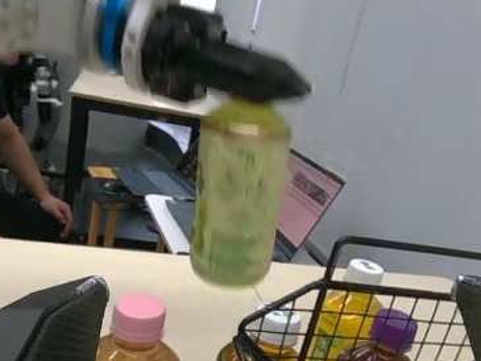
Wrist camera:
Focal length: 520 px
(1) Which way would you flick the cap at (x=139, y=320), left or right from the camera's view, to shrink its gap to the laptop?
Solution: right
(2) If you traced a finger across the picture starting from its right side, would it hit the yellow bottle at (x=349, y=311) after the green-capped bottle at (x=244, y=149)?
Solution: no
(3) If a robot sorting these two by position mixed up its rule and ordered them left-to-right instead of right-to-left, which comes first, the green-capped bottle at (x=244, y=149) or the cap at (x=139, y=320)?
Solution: the cap
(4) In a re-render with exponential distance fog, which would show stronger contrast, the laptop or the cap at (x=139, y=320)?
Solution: the cap
